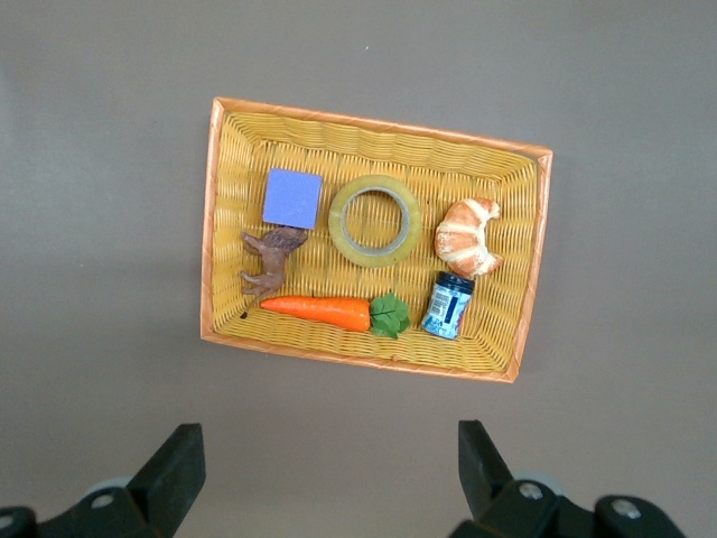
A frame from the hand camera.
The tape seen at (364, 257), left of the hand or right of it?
Right
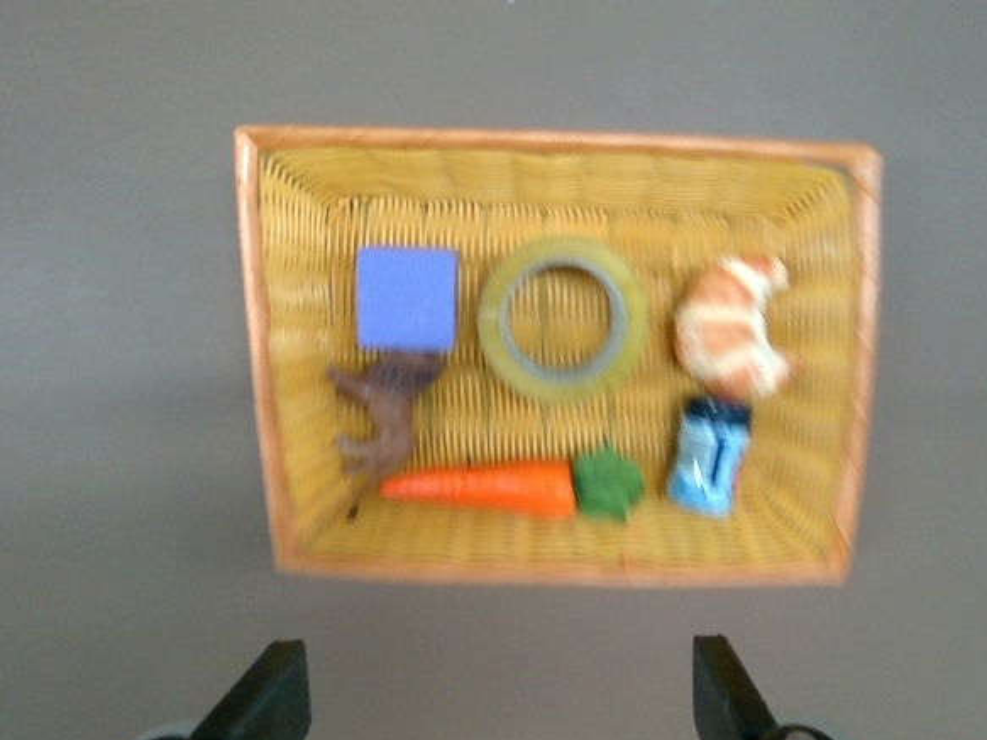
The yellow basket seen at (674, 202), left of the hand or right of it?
Right
